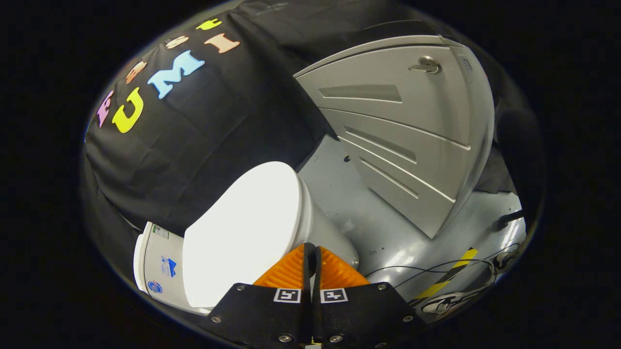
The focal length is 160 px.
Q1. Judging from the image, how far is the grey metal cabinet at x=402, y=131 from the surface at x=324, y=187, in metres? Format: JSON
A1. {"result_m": 0.52}

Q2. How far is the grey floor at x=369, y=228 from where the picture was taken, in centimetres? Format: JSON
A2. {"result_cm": 47}

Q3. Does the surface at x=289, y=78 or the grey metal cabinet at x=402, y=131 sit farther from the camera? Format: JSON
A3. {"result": "surface at x=289, y=78"}

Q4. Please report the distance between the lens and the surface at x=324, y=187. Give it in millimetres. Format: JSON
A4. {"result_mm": 685}

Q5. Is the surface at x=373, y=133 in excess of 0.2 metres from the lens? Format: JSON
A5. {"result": true}

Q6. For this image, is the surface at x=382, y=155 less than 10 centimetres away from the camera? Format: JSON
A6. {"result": false}

